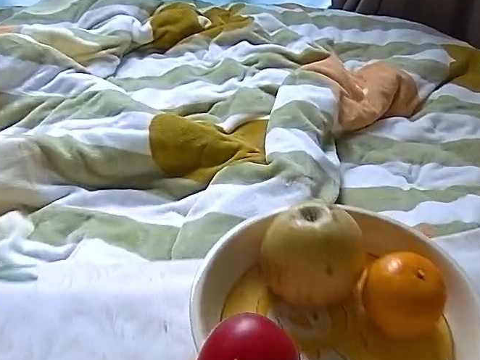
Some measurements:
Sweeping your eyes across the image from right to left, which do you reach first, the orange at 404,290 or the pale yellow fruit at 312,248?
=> The orange
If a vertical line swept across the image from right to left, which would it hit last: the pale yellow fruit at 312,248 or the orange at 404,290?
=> The pale yellow fruit
